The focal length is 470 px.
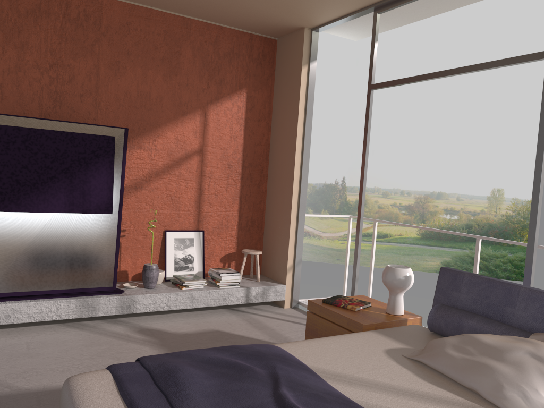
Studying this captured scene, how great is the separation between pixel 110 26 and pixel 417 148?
732 inches

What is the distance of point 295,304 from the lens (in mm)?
5418

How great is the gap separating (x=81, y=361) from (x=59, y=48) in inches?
114

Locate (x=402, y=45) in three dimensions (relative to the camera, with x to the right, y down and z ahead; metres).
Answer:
(5.89, -7.16, 21.29)

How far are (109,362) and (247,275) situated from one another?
2360mm

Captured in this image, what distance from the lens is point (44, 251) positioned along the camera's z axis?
4.15m

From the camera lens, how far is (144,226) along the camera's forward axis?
5054 millimetres

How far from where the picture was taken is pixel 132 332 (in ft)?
13.9

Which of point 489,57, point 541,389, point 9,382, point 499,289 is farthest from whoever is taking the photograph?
point 489,57

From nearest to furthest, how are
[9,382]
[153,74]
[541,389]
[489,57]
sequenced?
1. [541,389]
2. [9,382]
3. [153,74]
4. [489,57]

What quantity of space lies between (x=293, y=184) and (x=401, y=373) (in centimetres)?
320

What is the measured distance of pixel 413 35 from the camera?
2119 cm

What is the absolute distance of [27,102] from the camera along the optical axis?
4.40m

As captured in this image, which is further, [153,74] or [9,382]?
[153,74]

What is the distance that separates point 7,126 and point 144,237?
1714mm

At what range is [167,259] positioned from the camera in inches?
203

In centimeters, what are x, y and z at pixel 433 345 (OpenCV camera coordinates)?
(84, 74, 246)

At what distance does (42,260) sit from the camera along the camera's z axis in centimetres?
414

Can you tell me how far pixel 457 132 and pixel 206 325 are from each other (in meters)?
19.3

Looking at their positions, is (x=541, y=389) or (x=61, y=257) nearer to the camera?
(x=541, y=389)

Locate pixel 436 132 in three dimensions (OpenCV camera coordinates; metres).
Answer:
(7.41, -3.22, 21.22)

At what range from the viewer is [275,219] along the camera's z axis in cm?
560
